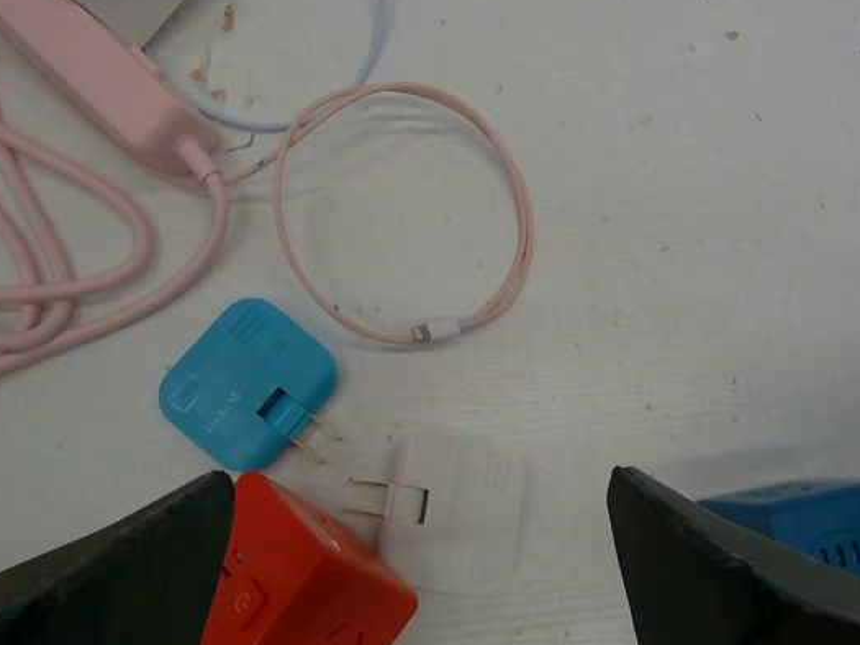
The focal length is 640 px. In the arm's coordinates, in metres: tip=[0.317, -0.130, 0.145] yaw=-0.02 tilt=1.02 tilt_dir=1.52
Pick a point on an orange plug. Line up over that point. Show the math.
Orange plug: at (310, 608)
Where the gripper would land: (418, 485)
Gap right in the picture ≈ -0.033 m
Gap up in the picture ≈ -0.039 m
Picture right, in the arm's axes = (cos(yaw), sin(yaw)) = (cos(-0.02), sin(-0.02)) = (1.000, -0.020)
Picture up, in the arm's axes = (-sin(yaw), cos(yaw)) = (0.020, 1.000)
Move = gap right · picture right + gap up · picture up = -0.033 · (1.000, -0.020) + (-0.039) · (0.020, 1.000) = (-0.034, -0.038) m
New position = tip + move = (0.317, -0.130) + (-0.034, -0.038) = (0.283, -0.168) m
Distance to move = √((-0.034)² + (-0.038)²) = 0.051 m
Lined up already (within 0.02 m)? 0.051 ≥ 0.02, so no
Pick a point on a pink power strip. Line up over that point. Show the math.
Pink power strip: at (107, 76)
Where the gripper would land: (418, 485)
Gap right in the picture ≈ -0.127 m
Gap up in the picture ≈ 0.159 m
Picture right, in the arm's axes = (cos(yaw), sin(yaw)) = (cos(-0.02), sin(-0.02)) = (1.000, -0.020)
Picture up, in the arm's axes = (-sin(yaw), cos(yaw)) = (0.020, 1.000)
Move = gap right · picture right + gap up · picture up = -0.127 · (1.000, -0.020) + 0.159 · (0.020, 1.000) = (-0.124, 0.162) m
New position = tip + move = (0.317, -0.130) + (-0.124, 0.162) = (0.193, 0.032) m
Distance to move = √((-0.124)² + 0.162²) = 0.204 m
Lined up already (within 0.02 m)? 0.204 ≥ 0.02, so no
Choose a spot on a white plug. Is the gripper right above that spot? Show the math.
White plug: at (131, 5)
Where the gripper would land: (418, 485)
Gap right in the picture ≈ -0.127 m
Gap up in the picture ≈ 0.201 m
Picture right, in the arm's axes = (cos(yaw), sin(yaw)) = (cos(-0.02), sin(-0.02)) = (1.000, -0.020)
Picture up, in the arm's axes = (-sin(yaw), cos(yaw)) = (0.020, 1.000)
Move = gap right · picture right + gap up · picture up = -0.127 · (1.000, -0.020) + 0.201 · (0.020, 1.000) = (-0.123, 0.204) m
New position = tip + move = (0.317, -0.130) + (-0.123, 0.204) = (0.194, 0.074) m
Distance to move = √((-0.123)² + 0.204²) = 0.238 m
Lined up (within 0.02 m)? 0.238 ≥ 0.02, so no
